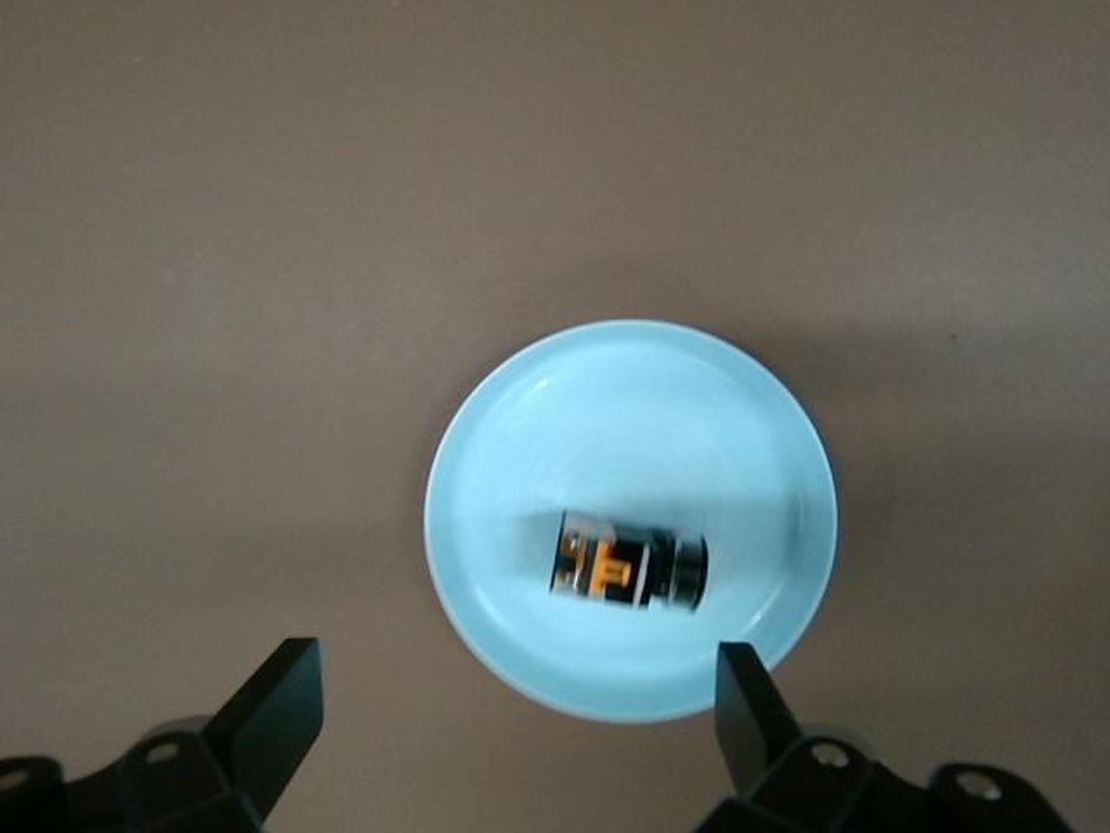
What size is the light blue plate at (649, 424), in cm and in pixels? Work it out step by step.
Actual size ≈ 18.8 cm
Opposite edges: (425, 521), (835, 521)
Size in the image = 835 - 425 = 410 px
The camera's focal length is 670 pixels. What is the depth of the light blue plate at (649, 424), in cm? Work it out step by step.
Depth = focal length · actual size / size in the image = 670 · 18.8 / 410 = 30.7 cm
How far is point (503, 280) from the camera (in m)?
0.31
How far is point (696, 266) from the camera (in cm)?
30.9
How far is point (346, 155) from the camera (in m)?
0.31
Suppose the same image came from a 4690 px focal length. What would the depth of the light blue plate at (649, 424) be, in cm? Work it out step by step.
Depth = focal length · actual size / size in the image = 4690 · 18.8 / 410 = 215.1 cm
